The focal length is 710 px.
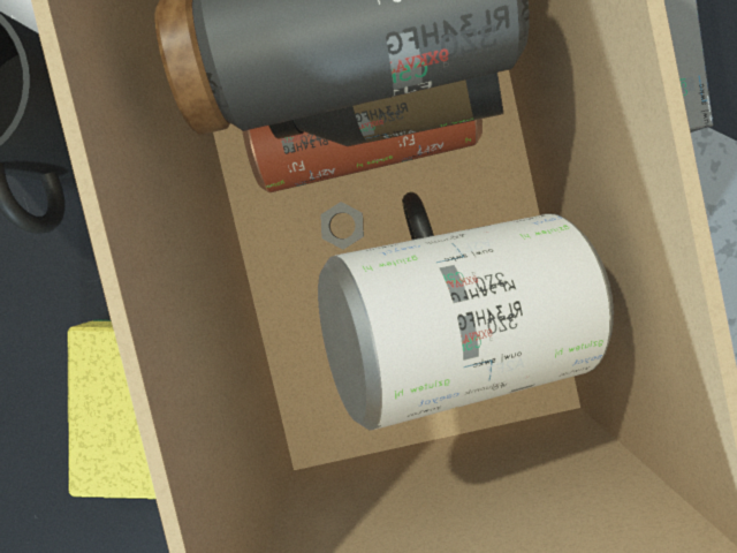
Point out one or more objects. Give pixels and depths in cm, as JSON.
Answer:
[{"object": "mug", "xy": [30, 128], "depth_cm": 36.2}, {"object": "can", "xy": [462, 317], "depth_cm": 27.3}, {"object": "nut", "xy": [327, 229], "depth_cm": 43.9}, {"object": "jar", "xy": [325, 53], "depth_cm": 27.4}]

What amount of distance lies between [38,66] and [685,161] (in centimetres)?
30.6

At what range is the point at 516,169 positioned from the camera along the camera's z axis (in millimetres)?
448

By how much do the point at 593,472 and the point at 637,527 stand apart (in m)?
0.06

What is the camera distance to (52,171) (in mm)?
427

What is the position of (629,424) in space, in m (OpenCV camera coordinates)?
(0.131, 0.074, 0.357)

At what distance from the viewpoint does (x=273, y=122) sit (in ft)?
0.99

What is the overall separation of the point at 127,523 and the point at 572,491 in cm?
29.8

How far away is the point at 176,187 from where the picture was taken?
33.7 centimetres

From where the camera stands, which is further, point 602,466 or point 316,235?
point 316,235

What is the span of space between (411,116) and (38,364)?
298mm

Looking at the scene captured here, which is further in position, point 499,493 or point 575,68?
point 499,493

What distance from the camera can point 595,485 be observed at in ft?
1.10

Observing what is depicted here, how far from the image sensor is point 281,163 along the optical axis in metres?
0.40

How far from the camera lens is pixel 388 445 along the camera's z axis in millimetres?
461

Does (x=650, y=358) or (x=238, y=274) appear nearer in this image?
(x=650, y=358)

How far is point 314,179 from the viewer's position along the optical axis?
0.42 meters

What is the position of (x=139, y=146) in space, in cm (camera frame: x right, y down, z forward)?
(-9.5, -5.4, 29.5)
